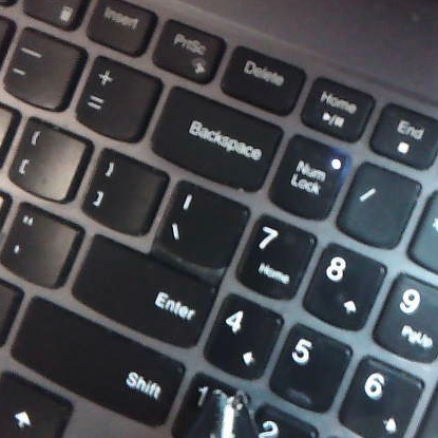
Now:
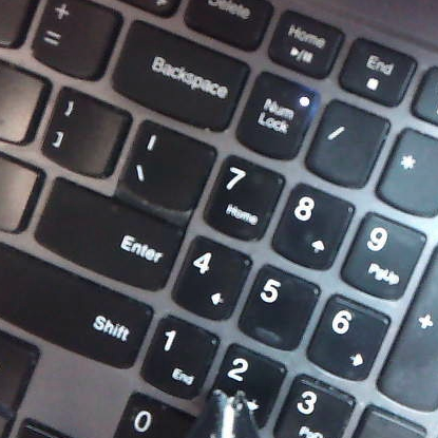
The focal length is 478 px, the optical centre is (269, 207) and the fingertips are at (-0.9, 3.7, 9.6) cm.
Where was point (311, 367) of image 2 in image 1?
[343, 430]
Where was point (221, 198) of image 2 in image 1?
[253, 257]
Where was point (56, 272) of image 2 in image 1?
[91, 328]
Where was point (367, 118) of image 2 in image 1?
[399, 181]
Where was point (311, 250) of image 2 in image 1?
[343, 310]
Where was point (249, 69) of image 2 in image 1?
[282, 132]
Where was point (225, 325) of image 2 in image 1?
[256, 385]
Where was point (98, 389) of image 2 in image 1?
out of view
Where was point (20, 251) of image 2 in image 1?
[57, 306]
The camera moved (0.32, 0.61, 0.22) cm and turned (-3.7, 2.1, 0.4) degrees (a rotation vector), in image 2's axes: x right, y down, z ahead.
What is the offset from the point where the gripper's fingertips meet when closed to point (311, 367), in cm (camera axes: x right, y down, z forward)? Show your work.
Match in image 1: (343, 430)
Lens distortion: small
Corrected for the turn = (343, 430) rotated by (3.7, -2.1, -0.4) degrees = (325, 392)
Shift in y = 392 − 367 = 25 px
Pixels from centre = 392 − 207 = 185 px
Depth = (focal length × move down − pixels from centre × move ahead) ÷ shift = (478 × 0.61 − 185 × 0.22) ÷ 25 = (291.58 − 40.7) ÷ 25 = 250.88 ÷ 25 = 10.0 cm
Right of the camera = (x − centre x) × depth ÷ focal length = (311 − 269) × 10.0 ÷ 478 = 0.9 cm
Down from the camera = (y − centre y) × depth ÷ focal length = (367 − 207) × 10.0 ÷ 478 = 3.3 cm
Offset = (right, down, depth) − fingertips = (0.9, 3.3, 10.0) − (-0.9, 3.7, 9.6) = (1.8, -0.4, 0.4) cm
If I closed now, would that point be between the fingertips? maybe
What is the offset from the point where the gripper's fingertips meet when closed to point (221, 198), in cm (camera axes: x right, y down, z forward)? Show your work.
Match in image 1: (253, 257)
Lens distortion: small
Corrected for the turn = (253, 257) rotated by (3.7, -2.1, -0.4) degrees = (236, 226)
Shift in y = 226 − 198 = 28 px
Pixels from centre = 226 − 207 = 19 px
Depth = (focal length × move down − pixels from centre × move ahead) ÷ shift = (478 × 0.61 − 19 × 0.22) ÷ 28 = (291.58 − 4.18) ÷ 28 = 287.4 ÷ 28 = 10.3 cm
Right of the camera = (x − centre x) × depth ÷ focal length = (221 − 269) × 10.3 ÷ 478 = -1.0 cm
Down from the camera = (y − centre y) × depth ÷ focal length = (198 − 207) × 10.3 ÷ 478 = -0.2 cm
Offset = (right, down, depth) − fingertips = (-1.0, -0.2, 10.3) − (-0.9, 3.7, 9.6) = (-0.1, -3.9, 0.7) cm
If I closed now, would that point be between the fingertips? no
